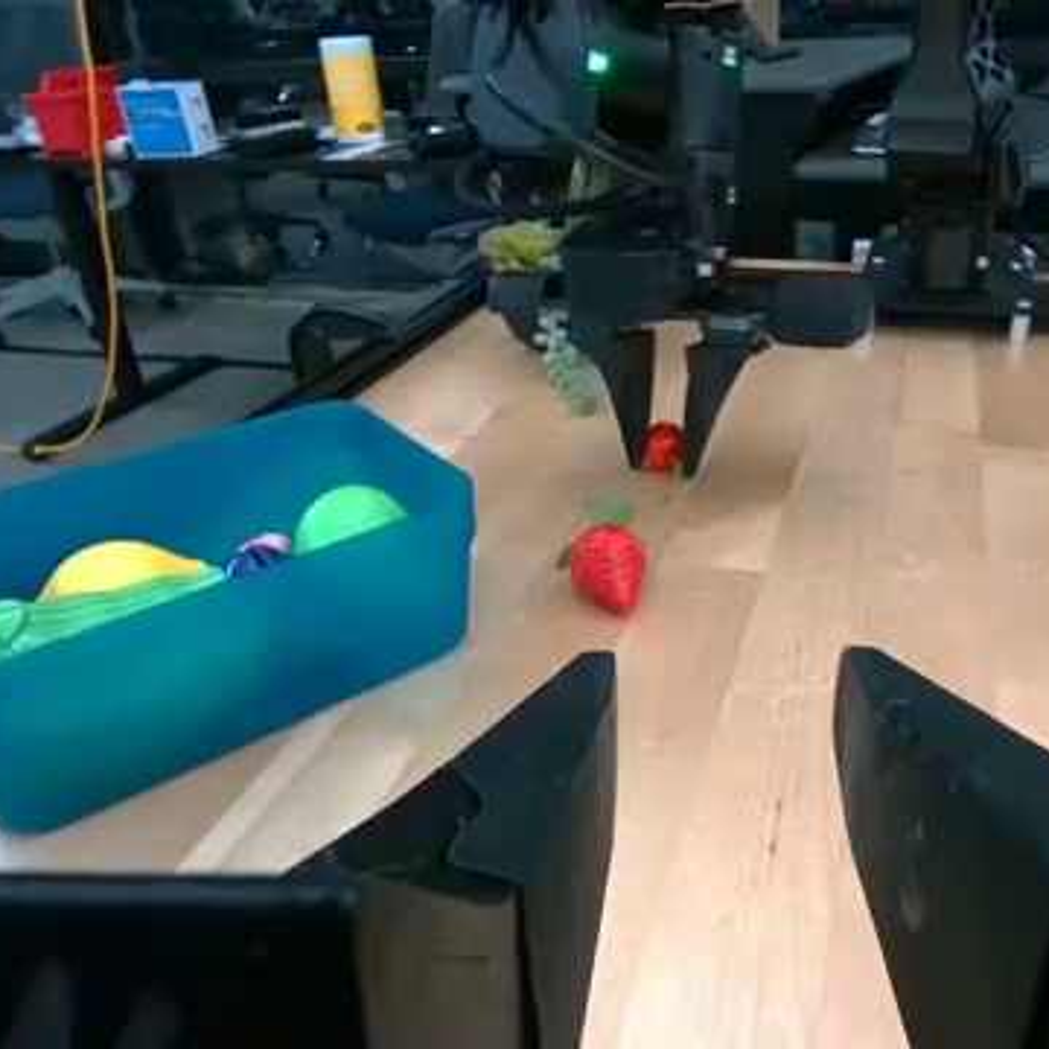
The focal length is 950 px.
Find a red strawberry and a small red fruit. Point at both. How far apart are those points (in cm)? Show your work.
Red strawberry: pixel (607, 549), depth ≈ 38.0 cm
Small red fruit: pixel (665, 435), depth ≈ 49.0 cm
Offset across the image ≈ 6.4 cm
Depth offset = 49.0 - 38.0 = 11.0 cm
Distance = √(offset across the image² + depth offset²) = √(6.4² + 11.0²) = 12.7 cm
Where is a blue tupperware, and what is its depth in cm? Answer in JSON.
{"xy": [123, 703], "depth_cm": 28.7}
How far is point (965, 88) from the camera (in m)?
0.59
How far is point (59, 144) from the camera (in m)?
2.19
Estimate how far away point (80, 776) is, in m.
0.29
